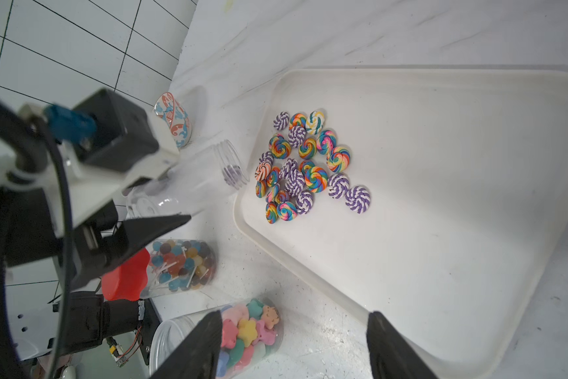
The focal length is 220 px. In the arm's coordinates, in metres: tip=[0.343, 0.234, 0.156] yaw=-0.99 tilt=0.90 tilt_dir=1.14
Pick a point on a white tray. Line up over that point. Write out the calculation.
White tray: at (465, 171)
Where the gripper would land: (377, 289)
Error right in the image ≈ 0.079 m
Error up in the image ≈ 0.091 m
Image right, in the arm's axes = (cos(yaw), sin(yaw)) = (cos(-0.99), sin(-0.99)) = (0.549, -0.836)
Image up, in the arm's axes = (-sin(yaw), cos(yaw)) = (0.836, 0.549)
Move = error right × image right + error up × image up = 0.079 × (0.549, -0.836) + 0.091 × (0.836, 0.549) = (0.119, -0.016) m
Goal = tip + move = (0.343, 0.234) + (0.119, -0.016) = (0.462, 0.218) m
Length of the move = √(0.119² + (-0.016)²) = 0.120 m
Lined up before the move (within 0.02 m)? 0.120 ≥ 0.02, so no
